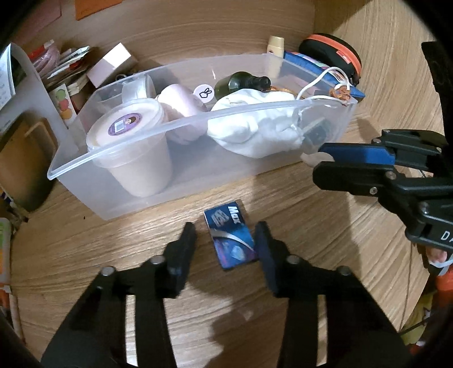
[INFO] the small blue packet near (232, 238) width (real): 3 centimeters
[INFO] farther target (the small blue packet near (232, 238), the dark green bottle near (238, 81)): The dark green bottle
